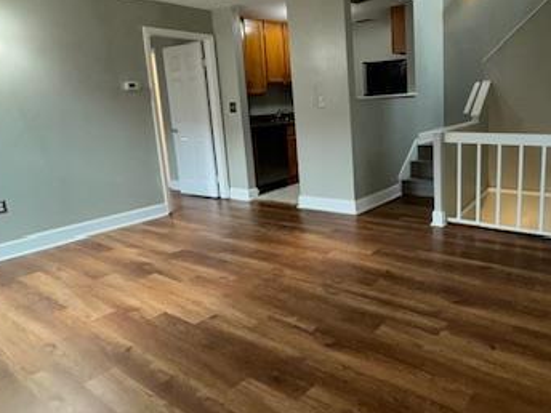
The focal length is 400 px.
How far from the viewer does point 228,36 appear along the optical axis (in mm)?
5021

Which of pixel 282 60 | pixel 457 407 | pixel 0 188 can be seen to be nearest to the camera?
pixel 457 407

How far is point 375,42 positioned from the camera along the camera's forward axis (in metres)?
6.03

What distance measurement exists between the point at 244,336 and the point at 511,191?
3.98m

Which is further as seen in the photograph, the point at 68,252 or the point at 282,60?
the point at 282,60

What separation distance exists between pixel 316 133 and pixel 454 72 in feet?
8.62

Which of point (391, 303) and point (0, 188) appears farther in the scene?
point (0, 188)

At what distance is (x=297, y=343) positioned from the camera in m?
2.18

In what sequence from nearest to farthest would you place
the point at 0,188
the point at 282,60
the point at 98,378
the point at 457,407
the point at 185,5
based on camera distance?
the point at 457,407 → the point at 98,378 → the point at 0,188 → the point at 185,5 → the point at 282,60

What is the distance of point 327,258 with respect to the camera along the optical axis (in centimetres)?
320

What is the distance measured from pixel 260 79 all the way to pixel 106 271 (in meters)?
3.19

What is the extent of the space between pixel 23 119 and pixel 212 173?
215 centimetres

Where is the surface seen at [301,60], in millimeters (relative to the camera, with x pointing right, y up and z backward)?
(318, 1586, -4265)

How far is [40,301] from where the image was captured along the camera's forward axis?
10.3 feet

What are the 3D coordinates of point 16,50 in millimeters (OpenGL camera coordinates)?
(-2126, 1365, -3909)

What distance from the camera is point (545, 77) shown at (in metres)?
4.04

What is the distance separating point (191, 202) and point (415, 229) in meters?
3.08

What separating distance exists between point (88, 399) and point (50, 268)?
1967mm

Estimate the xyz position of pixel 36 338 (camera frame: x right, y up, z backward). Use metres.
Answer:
(-1.26, -0.71, -2.65)

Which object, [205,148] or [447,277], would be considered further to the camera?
[205,148]

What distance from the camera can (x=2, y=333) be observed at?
109 inches

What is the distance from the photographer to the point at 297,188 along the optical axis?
18.9 ft

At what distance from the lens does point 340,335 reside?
2182 mm
